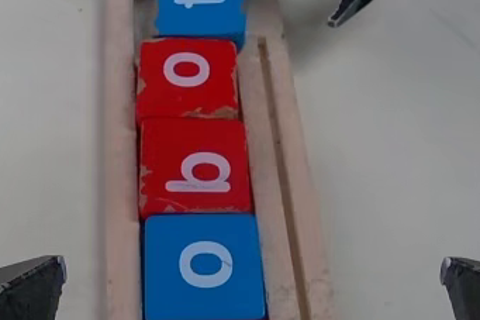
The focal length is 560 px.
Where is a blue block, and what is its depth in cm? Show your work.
Position in the image: (201, 258)
Edge pixels: (144, 271), (261, 264)
Size in the image = √((261 - 144)² + (271 - 264)²) = 117 px
Physical size ≈ 3.0 cm
Distance from the camera = focal length · physical size / size in the image = 560 · 3.0 / 117 = 14.4 cm
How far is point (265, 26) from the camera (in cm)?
18.9
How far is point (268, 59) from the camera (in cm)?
18.1
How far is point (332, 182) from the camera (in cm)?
16.6
